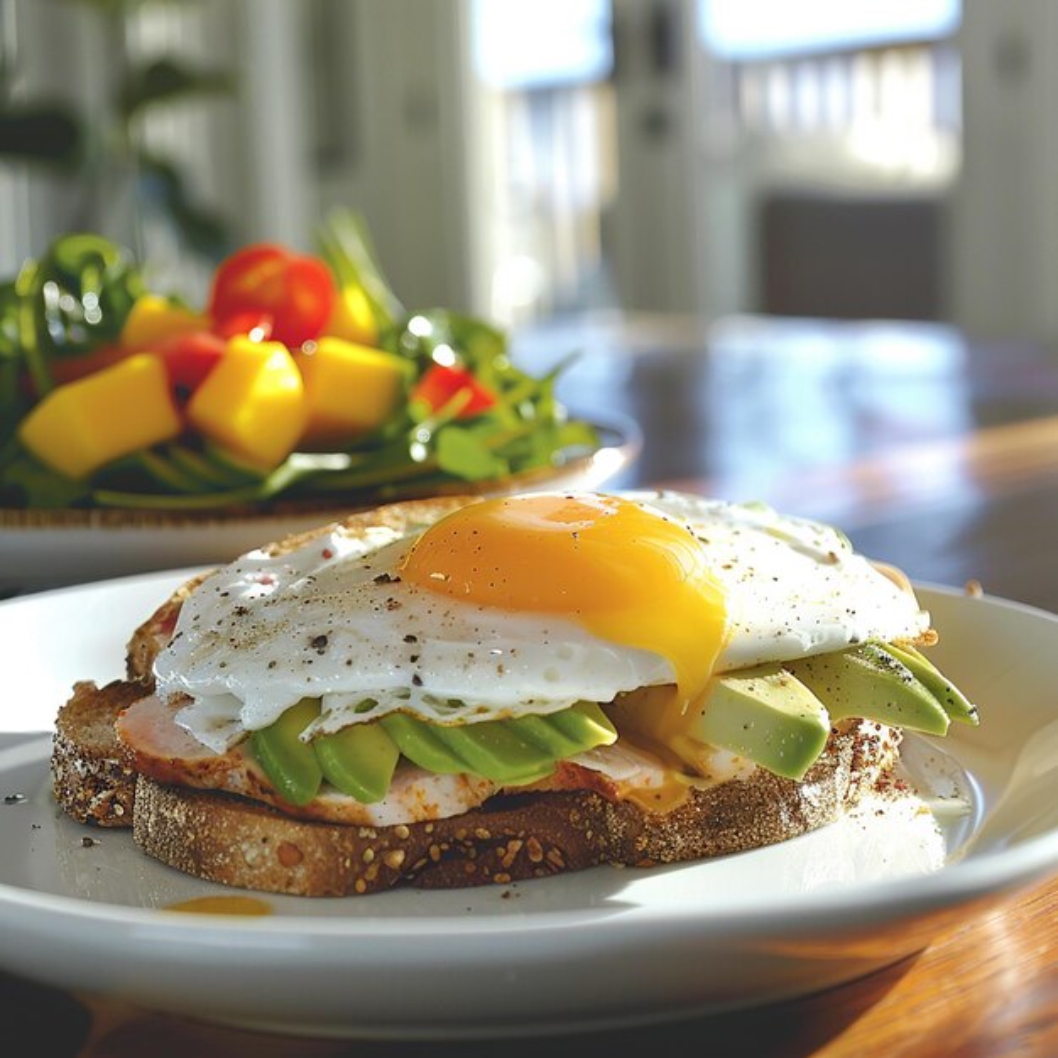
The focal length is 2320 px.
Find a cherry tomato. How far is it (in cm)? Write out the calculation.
Position in the image: (272, 293)
Edges: (213, 284), (333, 301)
Size in pixels = sqrt((333 - 213)^2 + (301 - 284)^2) = 121 px
Physical size ≈ 3.1 cm
Depth = focal length * physical size / size in pixels = 2320 * 3.1 / 121 = 59.4 cm
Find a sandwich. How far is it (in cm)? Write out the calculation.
Position in the image: (506, 695)
Edges: (59, 742), (932, 641)
Size in pixels = sqrt((932 - 59)^2 + (742 - 641)^2) = 879 px
Physical size ≈ 13.4 cm
Depth = focal length * physical size / size in pixels = 2320 * 13.4 / 879 = 35.4 cm
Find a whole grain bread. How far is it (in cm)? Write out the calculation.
Position in the image: (438, 842)
Edges: (53, 774), (891, 781)
Size in pixels = sqrt((891 - 53)^2 + (781 - 774)^2) = 838 px
Physical size ≈ 12.6 cm
Depth = focal length * physical size / size in pixels = 2320 * 12.6 / 838 = 34.9 cm
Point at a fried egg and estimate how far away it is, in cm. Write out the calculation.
Position in the image: (521, 614)
Edges: (156, 661), (893, 580)
Size in pixels = sqrt((893 - 156)^2 + (661 - 580)^2) = 741 px
Physical size ≈ 11.5 cm
Depth = focal length * physical size / size in pixels = 2320 * 11.5 / 741 = 36.0 cm
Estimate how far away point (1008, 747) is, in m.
0.375
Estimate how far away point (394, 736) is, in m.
0.345
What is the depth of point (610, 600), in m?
0.353
